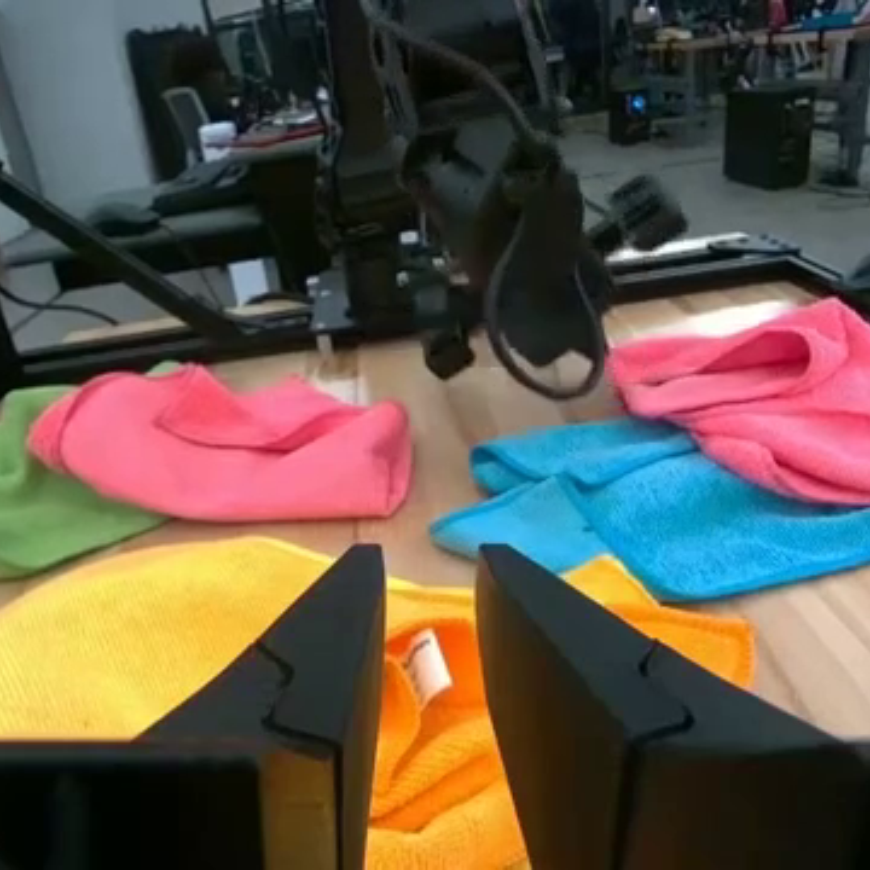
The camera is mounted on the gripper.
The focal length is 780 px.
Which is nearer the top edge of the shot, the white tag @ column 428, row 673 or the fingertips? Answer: the fingertips
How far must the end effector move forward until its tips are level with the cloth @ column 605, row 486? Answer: 26.5 centimeters
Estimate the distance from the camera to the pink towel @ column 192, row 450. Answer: 48.4 centimeters
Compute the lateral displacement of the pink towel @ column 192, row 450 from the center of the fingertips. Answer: left: 12.0 centimeters
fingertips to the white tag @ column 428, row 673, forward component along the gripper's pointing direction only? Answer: 11.5 centimeters
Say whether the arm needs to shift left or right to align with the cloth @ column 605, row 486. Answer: right
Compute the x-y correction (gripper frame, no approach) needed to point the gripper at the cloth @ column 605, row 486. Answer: right: 10.9 centimeters, down: 10.5 centimeters
